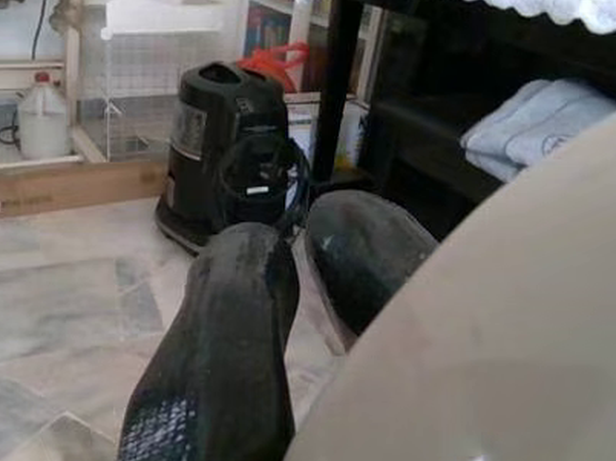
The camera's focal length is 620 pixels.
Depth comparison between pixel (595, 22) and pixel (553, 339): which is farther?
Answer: Pixel (595, 22) sits farther back.
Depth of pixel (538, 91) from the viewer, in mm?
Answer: Estimated at 989 millimeters.
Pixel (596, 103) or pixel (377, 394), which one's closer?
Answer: Pixel (377, 394) is closer.
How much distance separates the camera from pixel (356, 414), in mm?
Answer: It's 86 millimeters away.
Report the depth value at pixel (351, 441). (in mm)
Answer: 84 millimeters, roughly.
